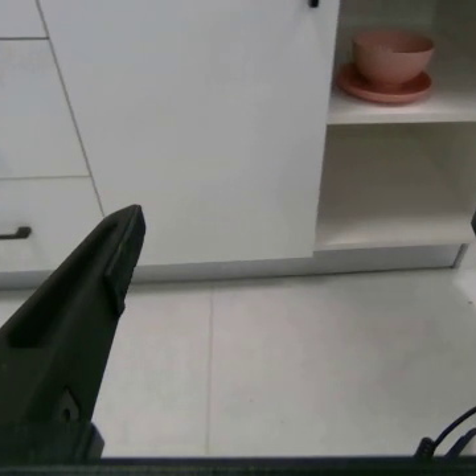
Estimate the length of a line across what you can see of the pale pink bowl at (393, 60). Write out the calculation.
Actual span ≈ 12.3 cm
Endpoints: (355, 60), (429, 60)
Span in pixels = 429 − 355 = 74 px
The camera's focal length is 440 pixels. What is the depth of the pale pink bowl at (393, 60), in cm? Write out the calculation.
Depth = focal length × actual span / span in pixels = 440 × 12.3 / 74 = 73.1 cm
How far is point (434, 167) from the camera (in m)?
1.06
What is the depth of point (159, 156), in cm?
69.0
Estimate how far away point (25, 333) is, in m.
0.08
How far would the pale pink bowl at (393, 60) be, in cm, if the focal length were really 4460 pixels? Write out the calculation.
Depth = focal length × actual span / span in pixels = 4460 × 12.3 / 74 = 741.3 cm
